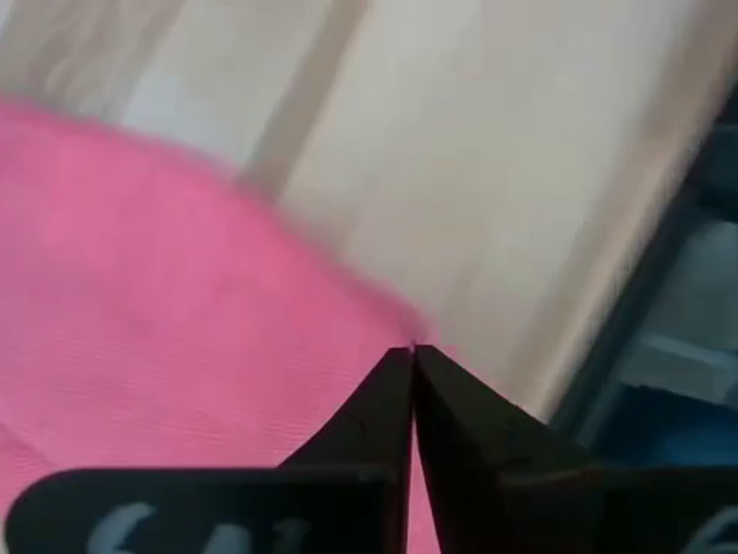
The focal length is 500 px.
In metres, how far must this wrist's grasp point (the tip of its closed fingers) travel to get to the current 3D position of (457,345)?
0.081

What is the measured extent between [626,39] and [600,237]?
73 millimetres

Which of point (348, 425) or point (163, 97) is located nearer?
point (348, 425)

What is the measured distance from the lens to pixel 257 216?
0.570 ft

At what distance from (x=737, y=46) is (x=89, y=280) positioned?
0.825ft

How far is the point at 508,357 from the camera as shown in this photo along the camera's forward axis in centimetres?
19.0

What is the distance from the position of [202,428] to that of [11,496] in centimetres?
7.1

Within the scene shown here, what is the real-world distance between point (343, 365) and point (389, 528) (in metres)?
0.143

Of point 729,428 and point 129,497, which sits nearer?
point 129,497

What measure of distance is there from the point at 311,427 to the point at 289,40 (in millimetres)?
136

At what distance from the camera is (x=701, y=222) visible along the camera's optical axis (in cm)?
19.3

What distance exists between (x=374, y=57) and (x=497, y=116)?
0.049 m

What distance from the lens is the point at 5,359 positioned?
16.7cm

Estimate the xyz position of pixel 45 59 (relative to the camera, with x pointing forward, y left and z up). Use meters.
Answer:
(0.162, 0.107, 0.072)

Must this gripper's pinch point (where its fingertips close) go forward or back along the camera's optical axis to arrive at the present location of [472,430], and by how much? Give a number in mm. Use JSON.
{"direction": "back", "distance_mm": 42}

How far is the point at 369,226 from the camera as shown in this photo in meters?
0.179

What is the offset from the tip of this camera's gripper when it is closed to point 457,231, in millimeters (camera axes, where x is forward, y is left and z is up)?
(73, -24, 37)

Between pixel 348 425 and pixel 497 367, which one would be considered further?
pixel 497 367

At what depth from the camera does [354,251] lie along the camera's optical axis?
179 millimetres

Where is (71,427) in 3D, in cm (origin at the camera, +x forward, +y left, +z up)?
(17.0, 10.4, -5.2)

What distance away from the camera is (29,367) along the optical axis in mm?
168

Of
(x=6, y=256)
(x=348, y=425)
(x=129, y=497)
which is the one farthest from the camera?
(x=6, y=256)

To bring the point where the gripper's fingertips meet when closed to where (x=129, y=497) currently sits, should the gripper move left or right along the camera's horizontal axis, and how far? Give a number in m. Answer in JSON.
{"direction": "left", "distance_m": 0.026}

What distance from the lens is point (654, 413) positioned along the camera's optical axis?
197 mm

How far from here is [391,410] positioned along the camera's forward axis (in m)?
0.074

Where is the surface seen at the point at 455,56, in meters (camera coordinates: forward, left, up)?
(0.177, -0.031, 0.078)

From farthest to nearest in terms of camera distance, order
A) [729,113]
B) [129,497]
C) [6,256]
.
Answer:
[729,113] → [6,256] → [129,497]
